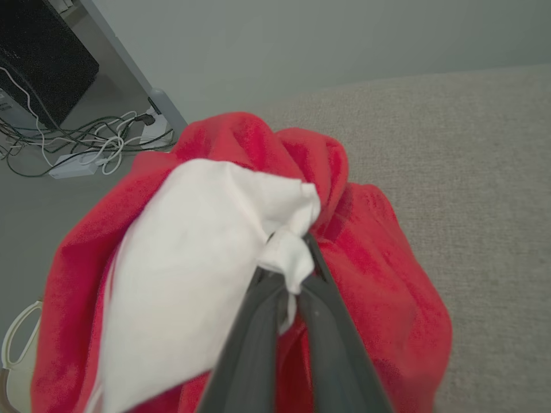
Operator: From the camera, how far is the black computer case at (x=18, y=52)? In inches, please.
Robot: 42.7 in
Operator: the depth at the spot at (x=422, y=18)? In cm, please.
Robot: 42.9 cm
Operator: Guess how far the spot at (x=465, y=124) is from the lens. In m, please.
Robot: 0.189 m
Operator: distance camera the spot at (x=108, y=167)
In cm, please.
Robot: 102.7 cm
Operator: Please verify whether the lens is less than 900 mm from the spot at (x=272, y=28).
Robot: yes
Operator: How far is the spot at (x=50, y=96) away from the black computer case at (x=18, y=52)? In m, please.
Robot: 0.172 m
